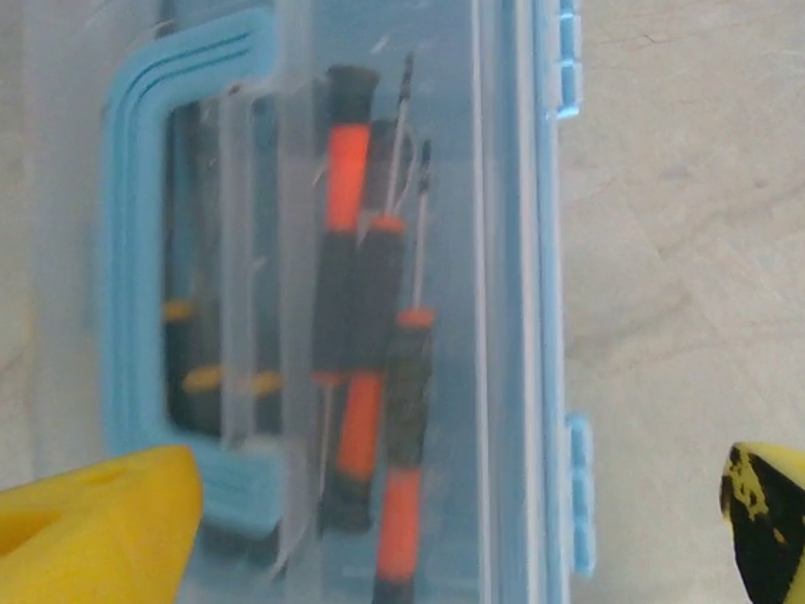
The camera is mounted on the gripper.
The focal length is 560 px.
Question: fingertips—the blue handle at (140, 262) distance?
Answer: about 10.6 centimetres

